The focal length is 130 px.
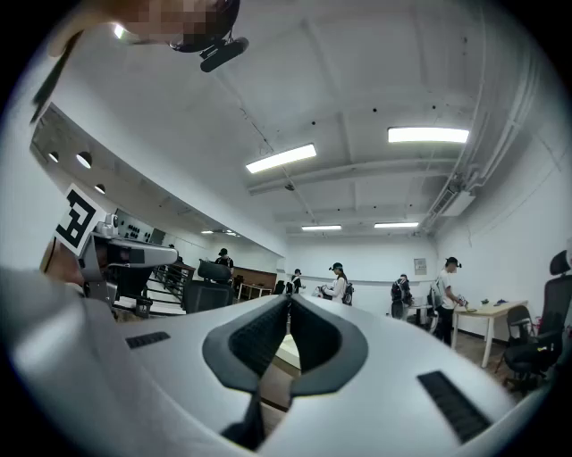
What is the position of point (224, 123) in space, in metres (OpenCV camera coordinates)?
(-1.251, -2.068, 2.094)

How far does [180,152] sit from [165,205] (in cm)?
459.4

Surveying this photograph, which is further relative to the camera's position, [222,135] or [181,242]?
[181,242]

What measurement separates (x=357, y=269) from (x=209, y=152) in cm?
553.5

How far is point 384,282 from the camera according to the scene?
3.713 metres

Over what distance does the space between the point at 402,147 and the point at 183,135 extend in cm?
436.5

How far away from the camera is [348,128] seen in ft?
6.193

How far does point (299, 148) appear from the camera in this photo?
1.686m

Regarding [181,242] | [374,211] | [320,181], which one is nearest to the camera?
[320,181]

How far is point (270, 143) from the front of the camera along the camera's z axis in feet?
8.271

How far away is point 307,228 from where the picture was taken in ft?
13.713

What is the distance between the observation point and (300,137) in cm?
230.3

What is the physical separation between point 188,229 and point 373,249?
8110 millimetres

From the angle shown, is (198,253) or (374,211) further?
(198,253)

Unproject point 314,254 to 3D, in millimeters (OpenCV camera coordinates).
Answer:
(992, 1005, 5206)

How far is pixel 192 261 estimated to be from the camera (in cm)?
577.4

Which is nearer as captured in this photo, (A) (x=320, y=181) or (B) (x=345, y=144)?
(B) (x=345, y=144)

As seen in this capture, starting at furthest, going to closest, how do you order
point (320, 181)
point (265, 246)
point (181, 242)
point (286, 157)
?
point (181, 242)
point (265, 246)
point (320, 181)
point (286, 157)

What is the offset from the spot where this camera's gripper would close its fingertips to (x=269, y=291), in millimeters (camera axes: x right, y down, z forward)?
(-813, 2577, 5277)

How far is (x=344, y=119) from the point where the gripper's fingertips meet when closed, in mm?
2667

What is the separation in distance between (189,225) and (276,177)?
17.738 ft

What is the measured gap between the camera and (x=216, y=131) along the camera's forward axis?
7.421 ft

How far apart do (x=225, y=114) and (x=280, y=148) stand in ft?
4.181

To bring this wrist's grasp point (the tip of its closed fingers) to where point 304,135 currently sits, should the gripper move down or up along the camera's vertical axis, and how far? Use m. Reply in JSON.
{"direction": "up", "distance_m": 1.843}

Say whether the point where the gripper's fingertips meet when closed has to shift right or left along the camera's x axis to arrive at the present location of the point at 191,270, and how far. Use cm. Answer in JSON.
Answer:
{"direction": "left", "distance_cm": 200.1}

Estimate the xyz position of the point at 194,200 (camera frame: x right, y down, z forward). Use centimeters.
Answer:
(-198.4, -61.0, 247.1)

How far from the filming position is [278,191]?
3.821 meters
